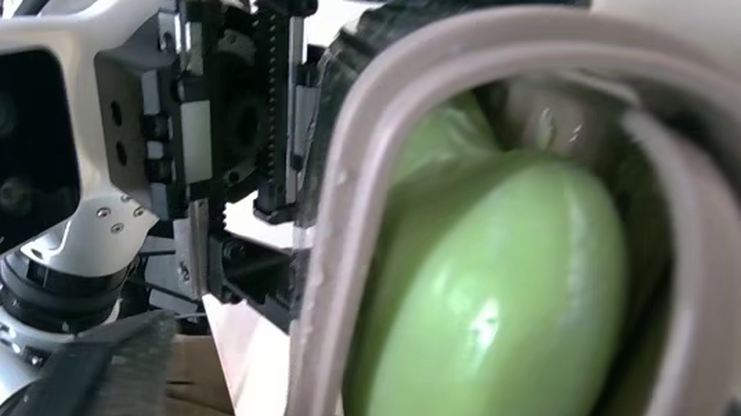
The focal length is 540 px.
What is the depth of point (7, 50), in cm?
10.5
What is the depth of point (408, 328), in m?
0.056
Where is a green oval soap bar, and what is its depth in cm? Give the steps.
Position in the image: (494, 307)
Endpoints: (361, 313), (605, 374)
Size in pixels = √((605 - 361)² + (374 - 313)²) = 252 px
Physical size ≈ 2.6 cm
Depth = focal length · physical size / size in pixels = 540 · 2.6 / 252 = 5.6 cm
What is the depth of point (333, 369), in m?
0.060
